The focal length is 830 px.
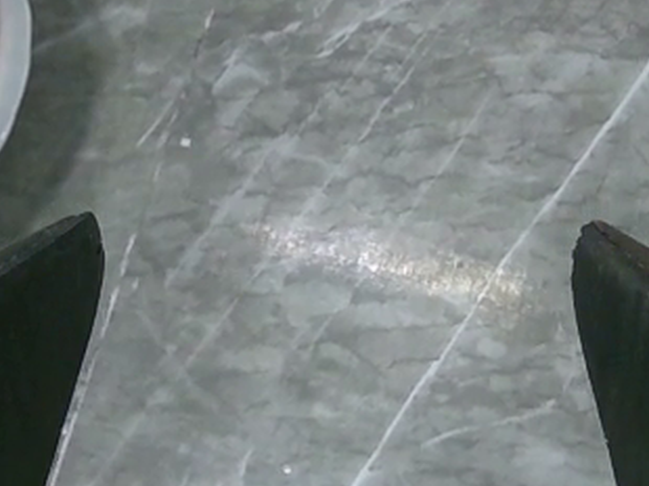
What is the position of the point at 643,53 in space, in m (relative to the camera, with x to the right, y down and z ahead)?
(0.114, -0.067, 0.283)

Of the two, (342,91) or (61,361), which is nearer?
(61,361)

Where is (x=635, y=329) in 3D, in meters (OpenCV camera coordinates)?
(0.044, 0.012, 0.116)

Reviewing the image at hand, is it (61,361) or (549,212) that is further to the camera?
(549,212)

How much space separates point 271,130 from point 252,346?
0.09 metres

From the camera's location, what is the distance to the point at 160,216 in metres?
0.34

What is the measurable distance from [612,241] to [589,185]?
161mm

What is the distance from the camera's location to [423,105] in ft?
1.02

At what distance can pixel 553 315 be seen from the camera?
278 mm

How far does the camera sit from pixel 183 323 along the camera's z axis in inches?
12.92

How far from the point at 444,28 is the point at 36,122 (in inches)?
7.56

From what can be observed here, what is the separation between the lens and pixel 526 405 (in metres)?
0.28

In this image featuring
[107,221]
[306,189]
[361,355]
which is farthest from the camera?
[107,221]

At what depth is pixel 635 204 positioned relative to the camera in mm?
275

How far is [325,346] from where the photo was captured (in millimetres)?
305

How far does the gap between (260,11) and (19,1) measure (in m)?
0.10

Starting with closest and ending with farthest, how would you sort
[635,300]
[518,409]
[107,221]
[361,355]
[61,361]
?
[635,300]
[61,361]
[518,409]
[361,355]
[107,221]

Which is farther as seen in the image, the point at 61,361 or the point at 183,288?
the point at 183,288

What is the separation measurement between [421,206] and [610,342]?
6.97 inches

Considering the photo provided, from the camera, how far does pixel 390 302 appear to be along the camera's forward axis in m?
0.30

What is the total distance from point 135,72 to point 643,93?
0.21 metres

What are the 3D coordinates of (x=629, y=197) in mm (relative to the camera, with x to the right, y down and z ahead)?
(103, -15, 276)

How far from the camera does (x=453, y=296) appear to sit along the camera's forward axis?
291mm
